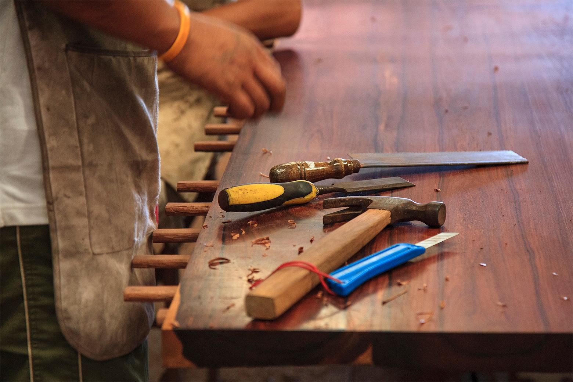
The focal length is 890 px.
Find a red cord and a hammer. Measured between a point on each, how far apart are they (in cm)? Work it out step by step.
Red cord: at (307, 268), depth ≈ 92.8 cm
Hammer: at (337, 246), depth ≈ 97.4 cm
Offset across the image ≈ 4.0 cm
Depth offset = 97.4 - 92.8 = 4.6 cm
Total distance = sqrt(offset across the image^2 + depth offset^2) = sqrt(4.0^2 + 4.6^2) = 6.1 cm
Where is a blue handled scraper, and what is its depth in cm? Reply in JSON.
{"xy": [380, 263], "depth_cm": 95.8}
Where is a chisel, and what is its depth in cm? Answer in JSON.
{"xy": [388, 161], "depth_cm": 125.2}
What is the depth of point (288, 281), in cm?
91.0
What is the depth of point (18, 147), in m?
1.060
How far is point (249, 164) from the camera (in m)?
1.290
